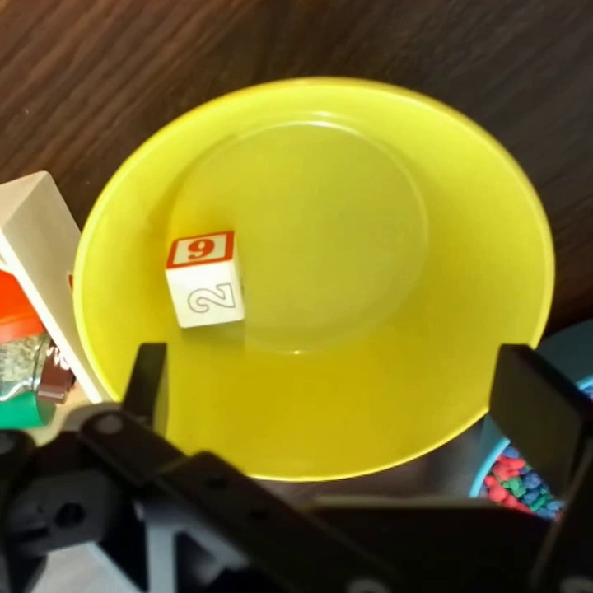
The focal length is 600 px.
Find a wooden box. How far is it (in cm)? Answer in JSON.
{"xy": [7, 227], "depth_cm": 22.3}
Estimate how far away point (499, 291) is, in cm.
23.5
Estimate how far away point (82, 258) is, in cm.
21.6
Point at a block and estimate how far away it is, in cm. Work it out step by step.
Pixel: (205, 287)
Edges: (197, 236), (210, 324)
Size in the image = √((210 − 197)² + (324 − 236)²) = 89 px
Real size ≈ 4.0 cm
Depth = focal length × real size / size in the image = 600 × 4.0 / 89 = 27.0 cm
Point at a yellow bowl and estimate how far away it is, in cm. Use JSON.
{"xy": [373, 198], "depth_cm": 26.4}
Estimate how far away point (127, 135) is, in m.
0.260
